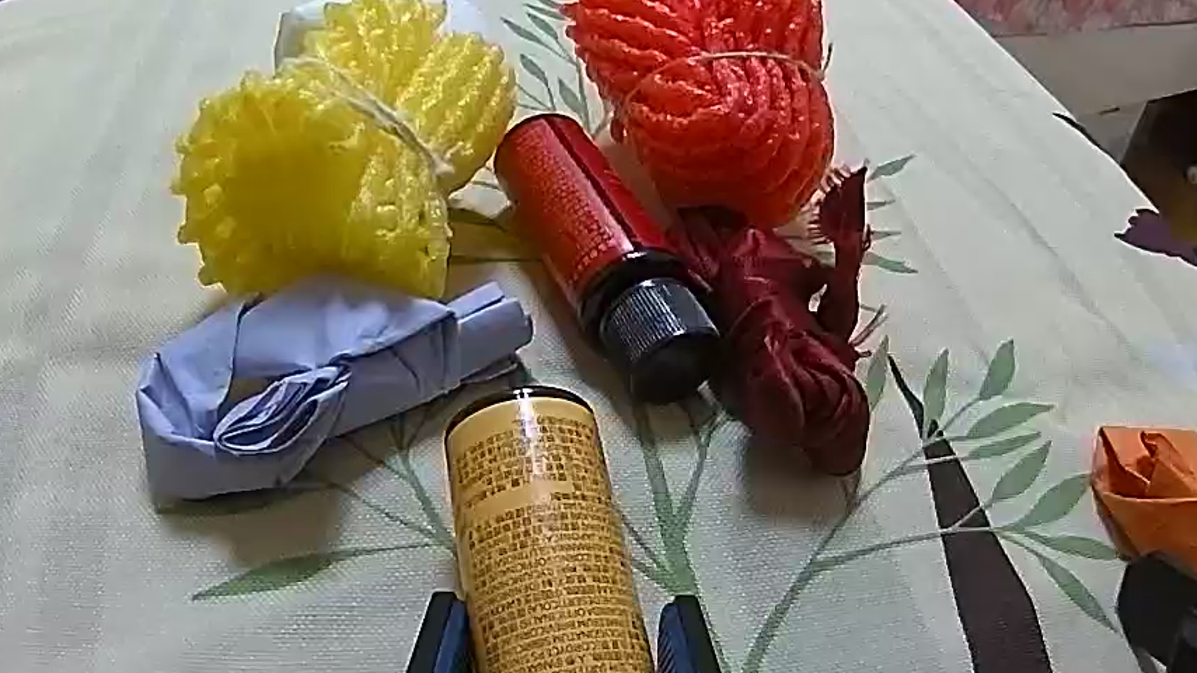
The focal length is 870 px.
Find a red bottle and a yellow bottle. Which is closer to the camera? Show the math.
Red bottle: pixel (609, 250), depth ≈ 16.2 cm
Yellow bottle: pixel (552, 572), depth ≈ 11.0 cm
Compare the depths: 11.0 < 16.2
Answer: yellow bottle
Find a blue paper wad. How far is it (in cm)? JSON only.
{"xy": [314, 404], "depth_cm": 13.5}
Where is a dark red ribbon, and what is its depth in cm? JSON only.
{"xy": [791, 348], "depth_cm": 14.9}
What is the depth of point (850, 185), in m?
0.163
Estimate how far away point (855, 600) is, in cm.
14.0
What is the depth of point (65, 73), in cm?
24.9
